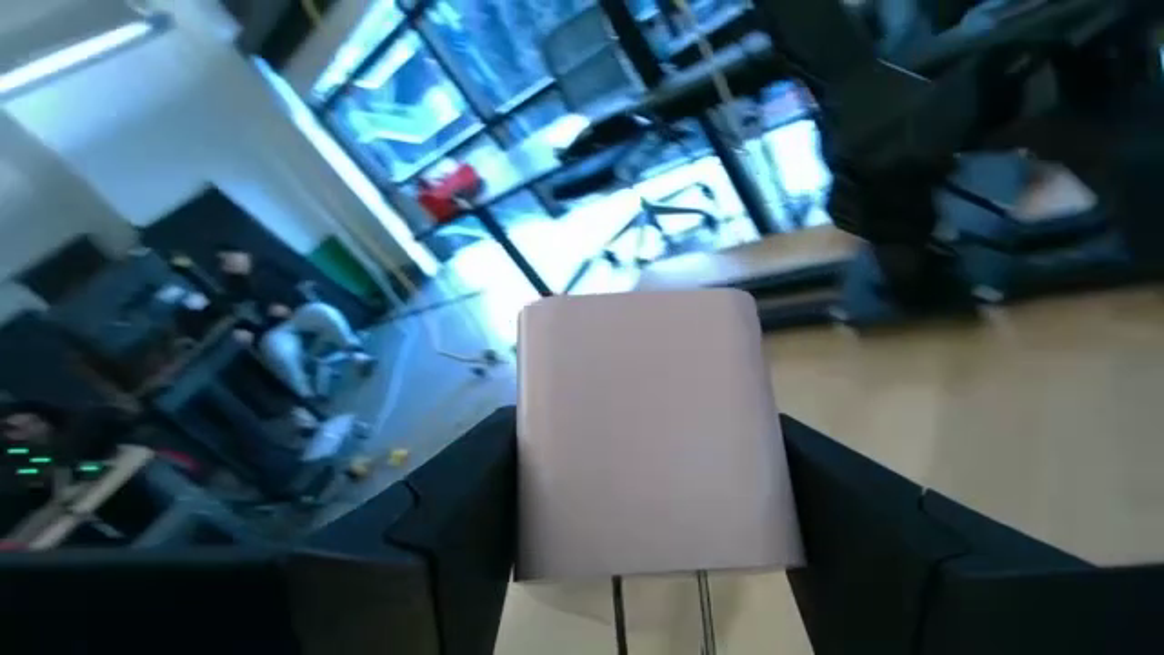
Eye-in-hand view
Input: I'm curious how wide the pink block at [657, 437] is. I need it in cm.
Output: 4.0
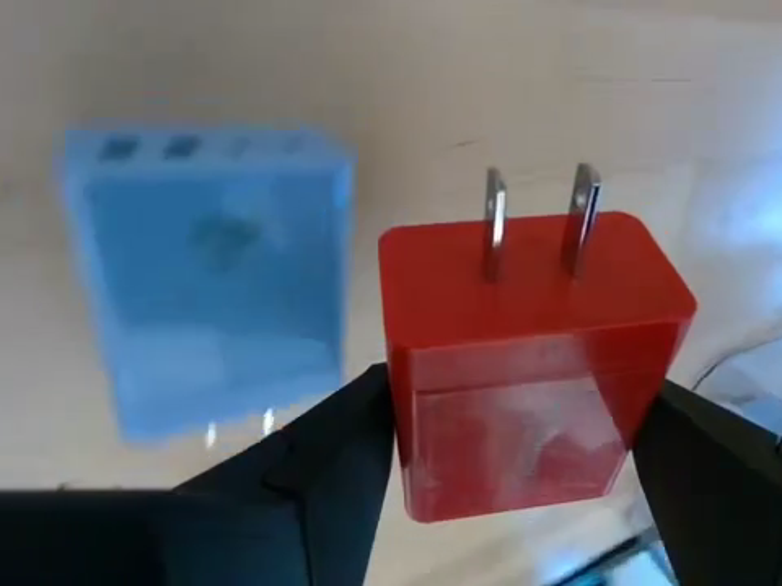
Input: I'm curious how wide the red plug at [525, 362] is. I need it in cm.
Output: 4.4
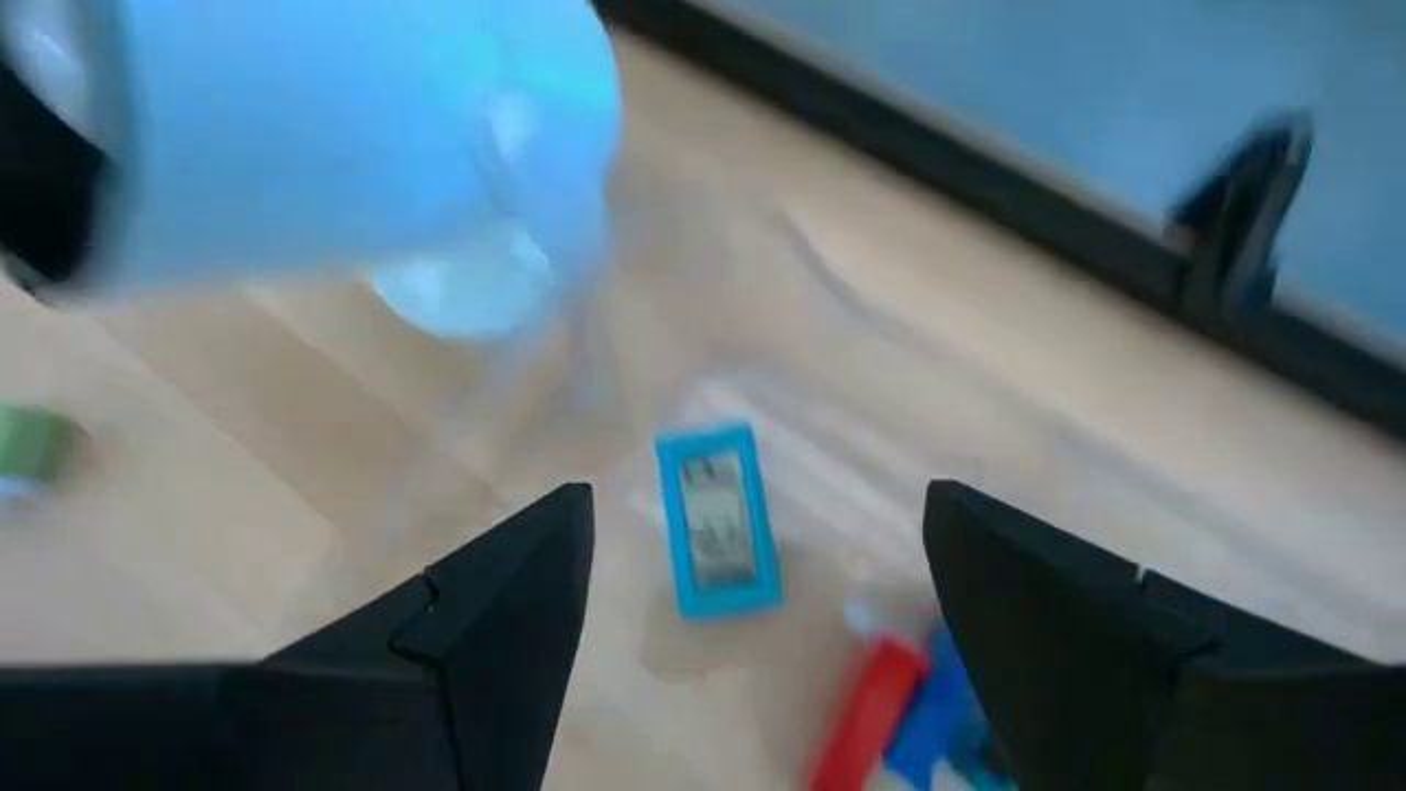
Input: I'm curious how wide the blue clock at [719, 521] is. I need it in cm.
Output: 3.4
